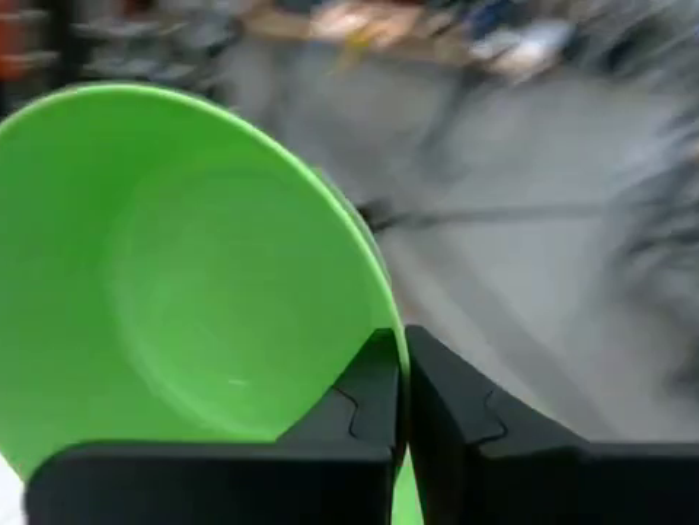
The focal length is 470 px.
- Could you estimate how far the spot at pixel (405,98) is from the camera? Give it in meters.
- The depth is 4.050 meters.
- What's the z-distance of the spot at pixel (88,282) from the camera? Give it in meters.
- It's 0.143 meters away.
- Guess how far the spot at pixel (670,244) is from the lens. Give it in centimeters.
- The depth is 255.1 centimeters.
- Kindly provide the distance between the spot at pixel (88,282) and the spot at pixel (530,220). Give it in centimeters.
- That's roughly 299.4 centimeters.
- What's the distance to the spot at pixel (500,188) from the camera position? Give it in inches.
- 122.8 inches.
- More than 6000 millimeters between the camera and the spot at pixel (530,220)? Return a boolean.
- False
